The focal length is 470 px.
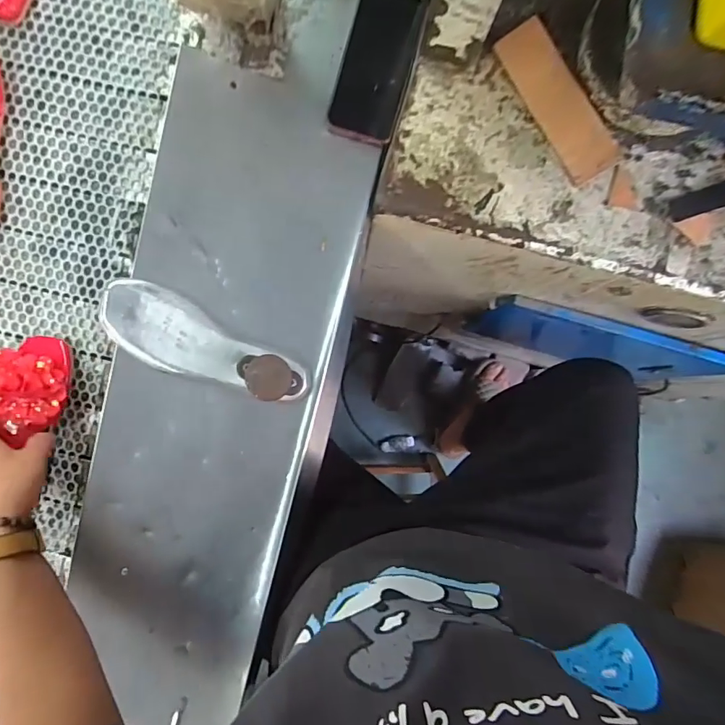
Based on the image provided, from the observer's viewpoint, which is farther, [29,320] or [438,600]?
[29,320]

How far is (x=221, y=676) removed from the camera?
0.514m

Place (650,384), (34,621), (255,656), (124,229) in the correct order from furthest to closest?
(650,384) → (124,229) → (255,656) → (34,621)

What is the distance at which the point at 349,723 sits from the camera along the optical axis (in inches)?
10.68

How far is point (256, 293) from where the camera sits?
1.796 feet

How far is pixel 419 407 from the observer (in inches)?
49.78

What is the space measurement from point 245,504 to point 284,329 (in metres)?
0.215

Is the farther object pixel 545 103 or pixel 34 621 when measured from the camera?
pixel 545 103

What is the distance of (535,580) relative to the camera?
0.468 m

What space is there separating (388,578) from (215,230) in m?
0.418

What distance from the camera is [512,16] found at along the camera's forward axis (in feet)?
1.941

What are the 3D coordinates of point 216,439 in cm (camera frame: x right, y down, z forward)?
(-17.7, 9.5, 53.2)

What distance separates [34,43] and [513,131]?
577mm

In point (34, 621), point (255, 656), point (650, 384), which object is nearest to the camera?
point (34, 621)

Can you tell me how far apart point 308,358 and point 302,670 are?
12.73 inches

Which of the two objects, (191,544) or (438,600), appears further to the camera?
(191,544)

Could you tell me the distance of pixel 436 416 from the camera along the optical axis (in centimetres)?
126.2

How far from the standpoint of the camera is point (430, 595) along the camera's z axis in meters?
0.406

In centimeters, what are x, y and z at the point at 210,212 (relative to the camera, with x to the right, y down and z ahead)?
(-17.6, -16.6, 53.3)

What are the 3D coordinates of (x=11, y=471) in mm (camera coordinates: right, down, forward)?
(-371, 115, 439)

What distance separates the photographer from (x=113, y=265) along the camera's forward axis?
0.561 metres

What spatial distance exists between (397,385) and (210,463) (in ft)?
2.503

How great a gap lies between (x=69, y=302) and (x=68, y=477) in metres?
0.223
